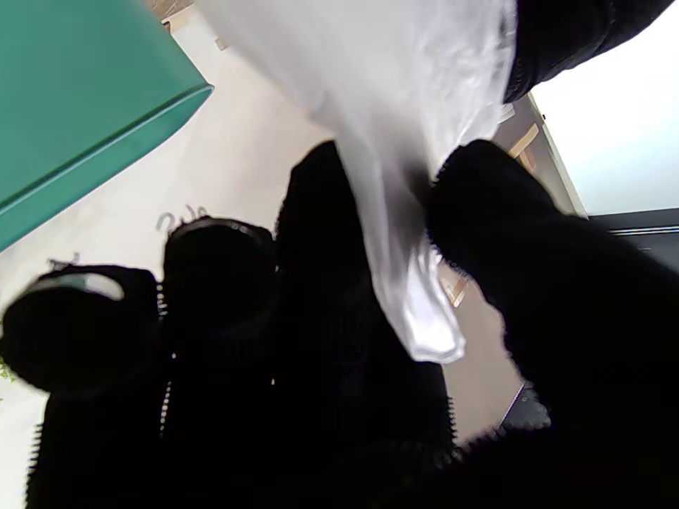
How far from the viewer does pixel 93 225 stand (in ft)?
1.803

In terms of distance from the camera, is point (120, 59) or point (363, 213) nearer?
point (363, 213)

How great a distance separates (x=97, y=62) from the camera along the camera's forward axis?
0.748 ft

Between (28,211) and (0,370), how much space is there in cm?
31.8

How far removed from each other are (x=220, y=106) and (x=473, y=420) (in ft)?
2.863

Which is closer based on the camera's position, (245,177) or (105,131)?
(105,131)

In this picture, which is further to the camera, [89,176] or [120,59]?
[89,176]

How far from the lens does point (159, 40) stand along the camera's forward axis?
255 millimetres

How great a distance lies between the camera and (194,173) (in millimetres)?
620

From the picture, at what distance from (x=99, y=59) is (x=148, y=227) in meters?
0.398

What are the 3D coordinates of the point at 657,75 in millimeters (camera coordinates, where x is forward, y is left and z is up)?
(1773, -1381, 781)

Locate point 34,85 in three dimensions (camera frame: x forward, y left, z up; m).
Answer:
(0.208, 0.177, 0.098)

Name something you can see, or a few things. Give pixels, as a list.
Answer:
- cuff (413, 283)

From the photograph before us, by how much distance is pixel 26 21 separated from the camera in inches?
8.21

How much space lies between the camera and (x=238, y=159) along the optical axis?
0.654 m

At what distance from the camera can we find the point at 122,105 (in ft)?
0.760

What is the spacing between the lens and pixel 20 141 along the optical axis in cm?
20.1

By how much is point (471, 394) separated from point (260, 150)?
0.727 metres
